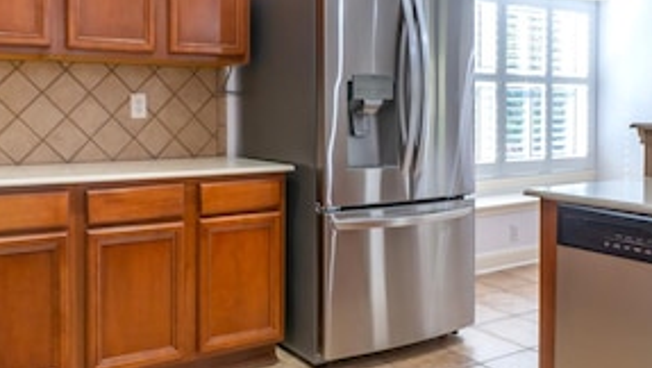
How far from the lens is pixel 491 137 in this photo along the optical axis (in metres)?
4.70

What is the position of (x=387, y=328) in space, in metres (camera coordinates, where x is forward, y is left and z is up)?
(2.84, -0.25, -0.64)

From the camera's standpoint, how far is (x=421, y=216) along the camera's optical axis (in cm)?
286

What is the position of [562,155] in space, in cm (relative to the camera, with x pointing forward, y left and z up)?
(521, -189, 25)

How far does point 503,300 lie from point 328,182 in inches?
69.8

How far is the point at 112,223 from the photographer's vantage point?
2.22 m

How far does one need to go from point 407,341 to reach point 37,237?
1.73m

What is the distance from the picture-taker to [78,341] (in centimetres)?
219

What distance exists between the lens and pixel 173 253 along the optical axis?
2.39m

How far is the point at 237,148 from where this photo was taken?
3109mm

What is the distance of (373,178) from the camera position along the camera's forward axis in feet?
8.84

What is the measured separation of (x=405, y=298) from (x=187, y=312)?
1.02m

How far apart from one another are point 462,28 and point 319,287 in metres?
1.41

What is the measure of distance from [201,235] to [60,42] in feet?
3.19

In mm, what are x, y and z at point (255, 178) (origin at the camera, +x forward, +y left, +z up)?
(2584, 320, 29)

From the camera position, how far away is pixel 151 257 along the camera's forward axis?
234 centimetres

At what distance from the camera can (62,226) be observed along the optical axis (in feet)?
6.90

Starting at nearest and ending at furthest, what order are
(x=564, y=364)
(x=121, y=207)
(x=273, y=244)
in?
(x=564, y=364)
(x=121, y=207)
(x=273, y=244)

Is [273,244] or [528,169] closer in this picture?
[273,244]

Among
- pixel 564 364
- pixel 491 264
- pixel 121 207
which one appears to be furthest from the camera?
pixel 491 264

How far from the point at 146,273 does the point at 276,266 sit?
60 cm

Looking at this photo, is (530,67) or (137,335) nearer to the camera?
(137,335)

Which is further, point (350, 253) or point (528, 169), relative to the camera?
point (528, 169)
